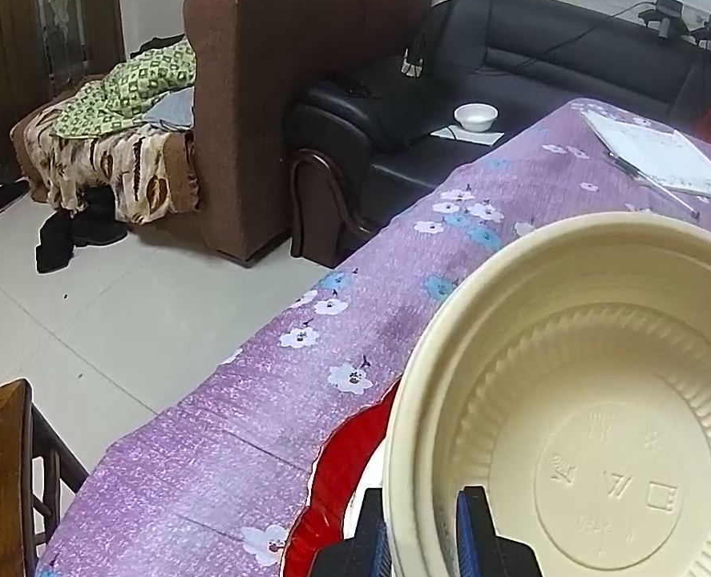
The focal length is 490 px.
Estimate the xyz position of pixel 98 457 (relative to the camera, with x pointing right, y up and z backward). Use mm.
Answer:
(-633, -373, -1032)

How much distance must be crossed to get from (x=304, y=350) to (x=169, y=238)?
5.225 ft

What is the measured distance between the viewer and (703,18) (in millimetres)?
1155

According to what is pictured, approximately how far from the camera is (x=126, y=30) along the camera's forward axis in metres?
2.667

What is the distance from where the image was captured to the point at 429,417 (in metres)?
0.106

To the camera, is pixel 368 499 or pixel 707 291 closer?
pixel 368 499

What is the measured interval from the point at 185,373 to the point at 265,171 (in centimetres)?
60.6

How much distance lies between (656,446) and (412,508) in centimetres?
9.3

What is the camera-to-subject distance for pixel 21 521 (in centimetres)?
42.7

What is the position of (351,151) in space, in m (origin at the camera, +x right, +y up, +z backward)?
(-0.017, 0.364, -1.286)

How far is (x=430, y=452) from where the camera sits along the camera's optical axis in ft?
0.338

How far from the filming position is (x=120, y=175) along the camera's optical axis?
157.0cm

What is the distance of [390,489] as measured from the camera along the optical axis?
9.7 cm

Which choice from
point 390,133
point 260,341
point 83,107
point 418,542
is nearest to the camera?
point 418,542

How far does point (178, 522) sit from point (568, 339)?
166 millimetres

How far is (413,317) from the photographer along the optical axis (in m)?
0.276

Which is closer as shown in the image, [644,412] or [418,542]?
[418,542]

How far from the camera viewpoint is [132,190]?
1.563m

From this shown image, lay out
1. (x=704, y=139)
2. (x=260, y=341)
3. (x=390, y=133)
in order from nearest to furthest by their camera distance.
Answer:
(x=260, y=341) → (x=704, y=139) → (x=390, y=133)

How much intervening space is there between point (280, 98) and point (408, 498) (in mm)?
1356

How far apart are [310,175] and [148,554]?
1.311 m

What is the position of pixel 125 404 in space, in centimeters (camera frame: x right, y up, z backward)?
(-60.3, -27.2, -116.0)

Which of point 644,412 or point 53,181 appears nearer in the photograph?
point 644,412
